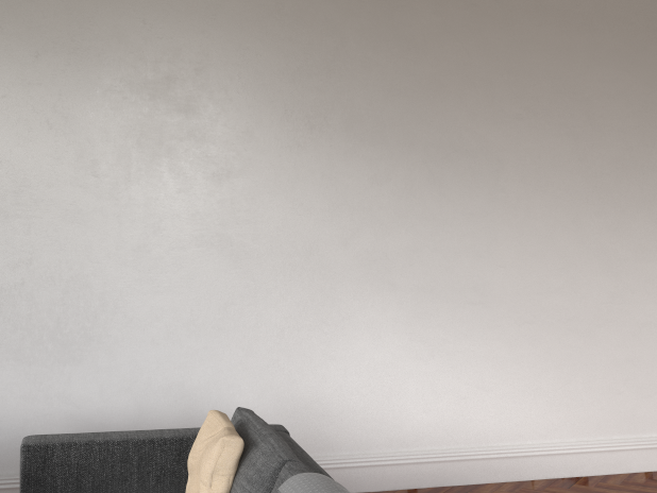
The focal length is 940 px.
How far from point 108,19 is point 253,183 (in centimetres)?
122

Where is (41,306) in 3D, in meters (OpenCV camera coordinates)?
(-1.60, 0.34, 5.44)

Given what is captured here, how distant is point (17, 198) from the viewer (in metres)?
5.40

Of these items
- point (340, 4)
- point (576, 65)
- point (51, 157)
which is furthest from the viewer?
point (576, 65)

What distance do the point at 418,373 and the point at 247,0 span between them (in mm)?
2524

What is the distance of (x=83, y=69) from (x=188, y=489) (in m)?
2.54

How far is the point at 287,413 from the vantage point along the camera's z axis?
19.0 ft

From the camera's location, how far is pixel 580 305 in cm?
629

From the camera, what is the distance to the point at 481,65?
607 cm

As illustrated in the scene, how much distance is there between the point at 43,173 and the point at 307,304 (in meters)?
1.69

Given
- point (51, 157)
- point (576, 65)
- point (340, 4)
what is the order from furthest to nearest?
point (576, 65), point (340, 4), point (51, 157)

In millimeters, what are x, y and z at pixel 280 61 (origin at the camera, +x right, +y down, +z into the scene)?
(-286, -1114, 5745)

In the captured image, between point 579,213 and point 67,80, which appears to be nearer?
point 67,80

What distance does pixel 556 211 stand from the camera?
20.4 ft

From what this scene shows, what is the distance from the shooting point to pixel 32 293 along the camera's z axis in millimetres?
5425

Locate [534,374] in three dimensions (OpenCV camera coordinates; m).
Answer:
(1.38, 0.86, 6.21)

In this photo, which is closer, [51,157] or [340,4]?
[51,157]

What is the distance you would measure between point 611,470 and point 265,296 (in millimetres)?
2719

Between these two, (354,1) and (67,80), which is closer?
(67,80)

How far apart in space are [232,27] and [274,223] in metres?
1.19

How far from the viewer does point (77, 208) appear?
18.0 ft

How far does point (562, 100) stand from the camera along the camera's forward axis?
6224 mm

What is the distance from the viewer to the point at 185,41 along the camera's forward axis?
5.61 meters
